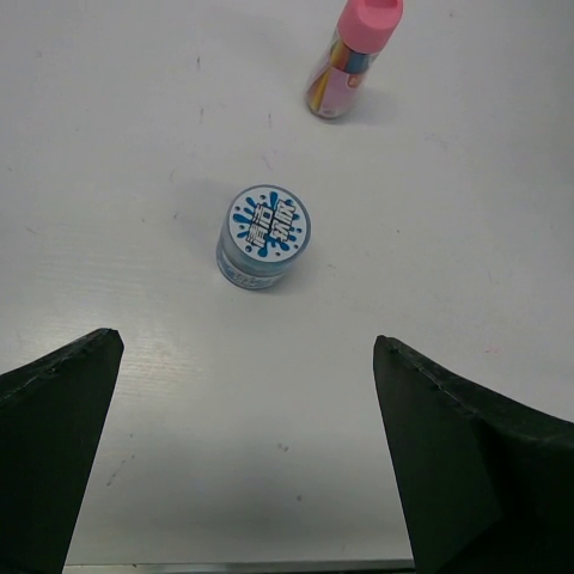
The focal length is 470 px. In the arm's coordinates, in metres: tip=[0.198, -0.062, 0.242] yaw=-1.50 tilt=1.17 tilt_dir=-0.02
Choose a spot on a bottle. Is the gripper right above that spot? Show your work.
Bottle: pixel (367, 23)
Spot straight below the gripper: (193, 391)
Error right in the picture ~ 0.103 m
Error up in the picture ~ 0.256 m
Picture right, in the arm's axes = (cos(yaw), sin(yaw)) = (cos(-1.50), sin(-1.50)) = (0.071, -0.997)
Picture up, in the arm's axes = (-sin(yaw), cos(yaw)) = (0.997, 0.071)
Move = error right * picture right + error up * picture up = 0.103 * (0.071, -0.997) + 0.256 * (0.997, 0.071) = (0.263, -0.085) m
New position = tip + move = (0.198, -0.062) + (0.263, -0.085) = (0.461, -0.147) m
Distance to move = sqrt(0.263**2 + (-0.085)**2) = 0.276 m
Lined up (within 0.02 m)? 0.276 >= 0.02, so no
